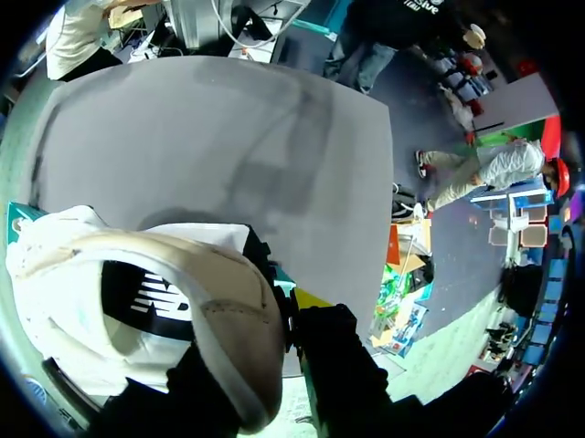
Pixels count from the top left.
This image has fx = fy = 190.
* **range to the spot at <358, 325>:** 0.523 meters
* **the spot at <259, 56> distance from viewpoint:** 0.672 meters
* **sensor-to-spot at <424, 315> distance:** 1.181 meters
* **the spot at <226, 184> vs the spot at <393, 272> nearer:** The spot at <226, 184>
* **depth reading for the spot at <296, 155>:** 0.485 meters
